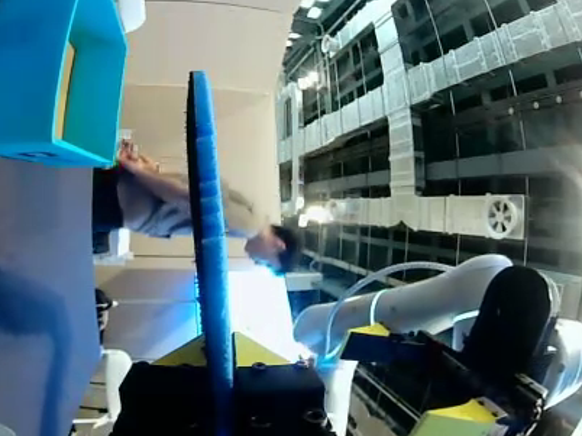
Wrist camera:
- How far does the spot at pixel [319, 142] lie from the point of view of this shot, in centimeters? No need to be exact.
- Looks like 599 centimeters.
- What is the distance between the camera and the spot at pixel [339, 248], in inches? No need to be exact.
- Looks like 228 inches.
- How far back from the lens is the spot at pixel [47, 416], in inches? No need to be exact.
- The spot at pixel [47, 416] sits about 15 inches away.
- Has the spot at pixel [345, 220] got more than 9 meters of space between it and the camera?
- no
